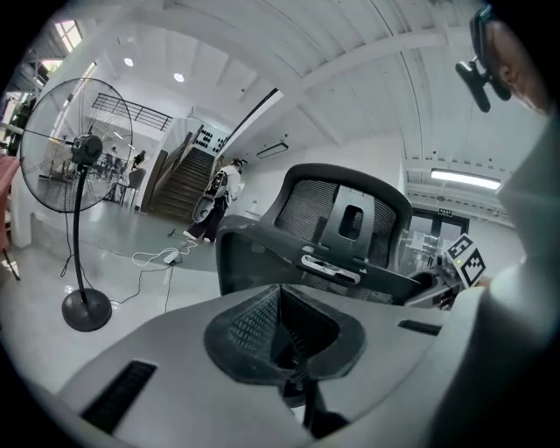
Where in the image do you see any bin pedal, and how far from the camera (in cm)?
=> Not in this picture
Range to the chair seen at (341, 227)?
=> ~18 centimeters
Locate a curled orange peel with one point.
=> No curled orange peel in this image
